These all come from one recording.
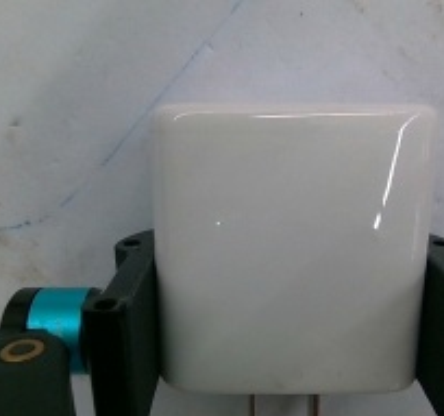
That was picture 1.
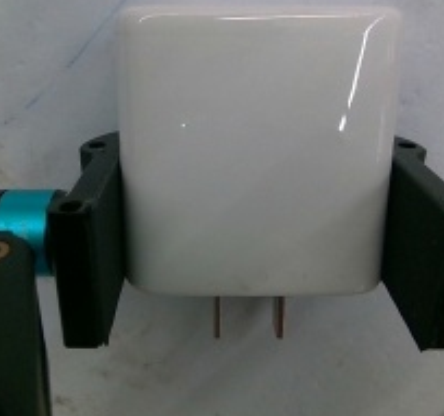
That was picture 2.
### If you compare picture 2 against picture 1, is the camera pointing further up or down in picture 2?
Down.

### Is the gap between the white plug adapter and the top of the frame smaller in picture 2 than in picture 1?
Yes.

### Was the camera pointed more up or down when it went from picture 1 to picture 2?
Down.

